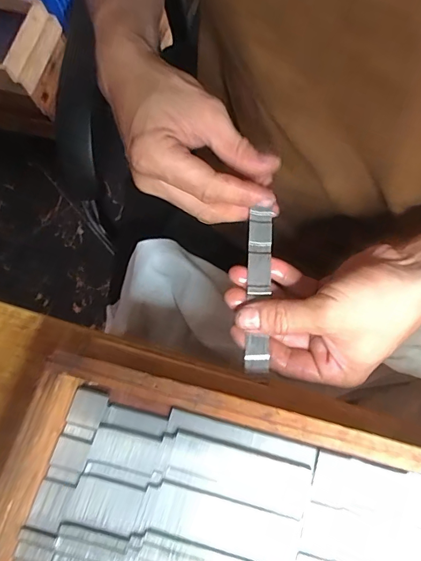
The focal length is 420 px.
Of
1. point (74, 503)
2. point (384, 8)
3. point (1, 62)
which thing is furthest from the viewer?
point (1, 62)

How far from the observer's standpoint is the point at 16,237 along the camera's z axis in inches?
46.45

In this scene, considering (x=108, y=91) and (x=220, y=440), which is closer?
(x=220, y=440)

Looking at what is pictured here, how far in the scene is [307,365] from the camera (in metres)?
0.275

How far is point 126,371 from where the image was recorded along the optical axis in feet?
0.737

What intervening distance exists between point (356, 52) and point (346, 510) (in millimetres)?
253

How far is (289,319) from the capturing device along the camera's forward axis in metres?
0.259

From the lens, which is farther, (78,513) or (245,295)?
(245,295)

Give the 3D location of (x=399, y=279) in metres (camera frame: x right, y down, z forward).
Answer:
(0.116, 0.000, 0.240)

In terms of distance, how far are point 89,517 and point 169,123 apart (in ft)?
0.786

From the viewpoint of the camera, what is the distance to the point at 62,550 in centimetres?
22.2

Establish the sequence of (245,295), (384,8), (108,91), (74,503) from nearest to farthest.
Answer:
1. (384,8)
2. (74,503)
3. (245,295)
4. (108,91)

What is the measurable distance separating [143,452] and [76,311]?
0.905 metres

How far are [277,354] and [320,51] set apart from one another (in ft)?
0.625

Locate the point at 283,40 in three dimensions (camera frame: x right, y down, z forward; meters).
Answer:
(0.047, -0.145, 0.256)

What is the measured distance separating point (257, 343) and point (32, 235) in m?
1.043

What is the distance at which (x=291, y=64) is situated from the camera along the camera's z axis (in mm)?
270

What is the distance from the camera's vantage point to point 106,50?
1.036ft

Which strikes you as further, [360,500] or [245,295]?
[245,295]

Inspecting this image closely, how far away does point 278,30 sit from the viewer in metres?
0.252

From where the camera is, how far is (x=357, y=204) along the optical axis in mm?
345

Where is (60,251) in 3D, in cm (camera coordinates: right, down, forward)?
(-38.4, -7.1, 117.0)

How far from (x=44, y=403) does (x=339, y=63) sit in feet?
0.832
